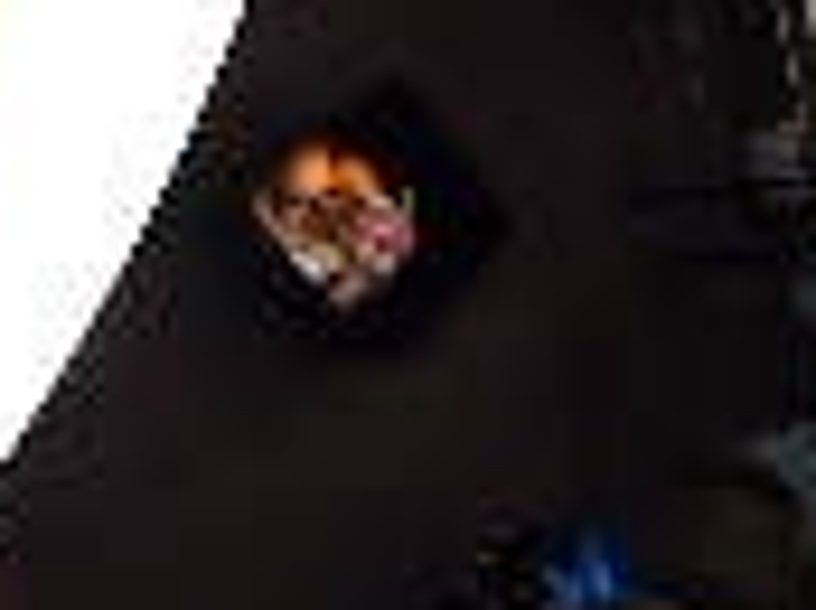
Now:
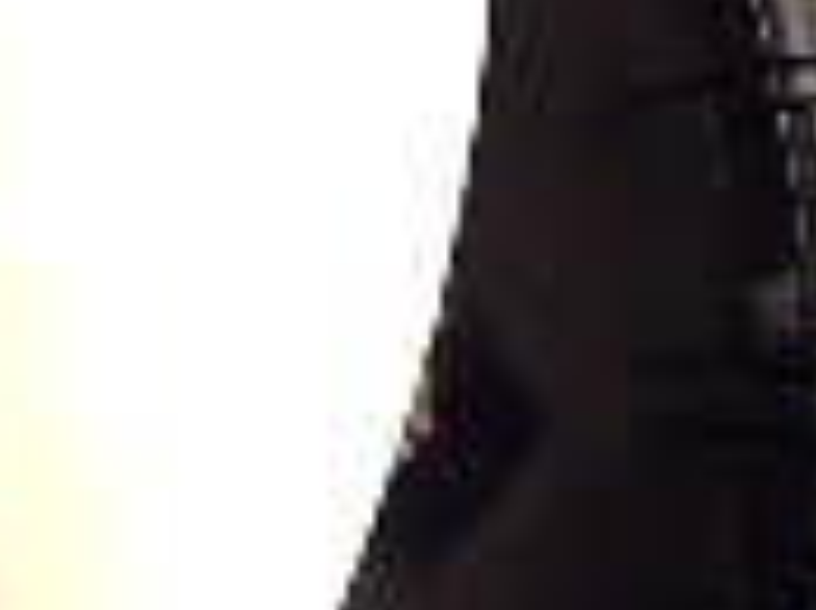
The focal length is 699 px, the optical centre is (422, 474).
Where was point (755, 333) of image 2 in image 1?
[750, 178]
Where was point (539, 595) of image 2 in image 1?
[533, 416]
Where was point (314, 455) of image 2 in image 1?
[182, 11]
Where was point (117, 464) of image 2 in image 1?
[56, 5]
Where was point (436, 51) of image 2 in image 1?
out of view
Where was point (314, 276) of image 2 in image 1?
out of view
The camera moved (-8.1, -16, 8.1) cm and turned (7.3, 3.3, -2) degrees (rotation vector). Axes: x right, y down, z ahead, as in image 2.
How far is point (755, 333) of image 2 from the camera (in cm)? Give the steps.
Same point in image 1: (750, 178)
Lens distortion: too large to triangulate
Depth by eye ~ 168.6 cm
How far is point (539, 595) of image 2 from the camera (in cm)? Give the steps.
Same point in image 1: (533, 416)
Lens distortion: small
With the camera's turn undone = (533, 416) rotated by (-7.3, -3.3, 2) degrees = (492, 508)
Shift in y = 508 - 595 = -87 px
Pixels from centre = 508 - 474 = 34 px
Depth = (focal length * move down - pixels from centre * move ahead) / shift = (699 * (-16) - 34 * 8.1) / (-87) = (-11184 - 275.4) / (-87) = -11459.4 / (-87) = 131.7 cm
